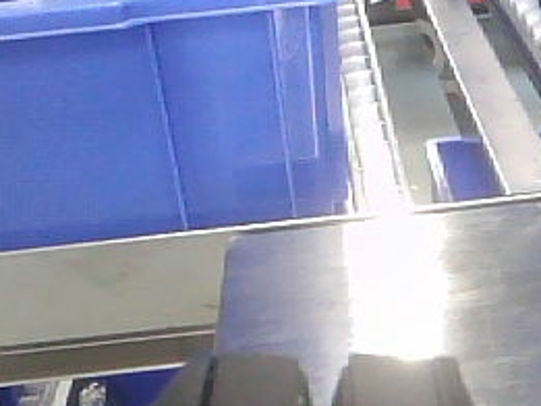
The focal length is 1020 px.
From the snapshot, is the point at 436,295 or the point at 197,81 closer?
the point at 436,295

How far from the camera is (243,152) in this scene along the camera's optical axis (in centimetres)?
59.1

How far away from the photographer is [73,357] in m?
0.67

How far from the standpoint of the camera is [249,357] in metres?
0.12

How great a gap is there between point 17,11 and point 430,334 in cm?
26.8

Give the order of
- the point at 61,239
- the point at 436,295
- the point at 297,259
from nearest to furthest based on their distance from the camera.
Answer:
the point at 436,295 < the point at 297,259 < the point at 61,239

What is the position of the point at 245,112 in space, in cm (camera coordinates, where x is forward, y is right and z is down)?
(57.5, -1.4, -5.1)

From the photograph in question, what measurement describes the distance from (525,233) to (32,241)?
11.50 inches

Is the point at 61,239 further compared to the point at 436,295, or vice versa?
the point at 61,239

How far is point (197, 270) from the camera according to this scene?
633 millimetres

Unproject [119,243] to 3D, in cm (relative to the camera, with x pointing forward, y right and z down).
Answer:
(62.1, -9.2, 2.5)

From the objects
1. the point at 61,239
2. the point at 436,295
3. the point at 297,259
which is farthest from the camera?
the point at 61,239

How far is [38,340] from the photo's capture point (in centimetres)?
66.3

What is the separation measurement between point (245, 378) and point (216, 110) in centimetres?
46.7

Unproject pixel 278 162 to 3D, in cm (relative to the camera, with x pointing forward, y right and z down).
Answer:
(59.7, 0.5, -2.3)

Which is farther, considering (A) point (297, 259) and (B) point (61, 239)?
(B) point (61, 239)

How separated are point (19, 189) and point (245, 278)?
160mm

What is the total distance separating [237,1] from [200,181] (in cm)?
12.0

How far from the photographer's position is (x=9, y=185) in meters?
0.60

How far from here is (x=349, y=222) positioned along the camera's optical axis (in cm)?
57.8

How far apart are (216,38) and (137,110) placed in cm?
6.4

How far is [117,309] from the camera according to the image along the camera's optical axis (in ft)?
2.13

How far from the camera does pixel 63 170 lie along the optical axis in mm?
595
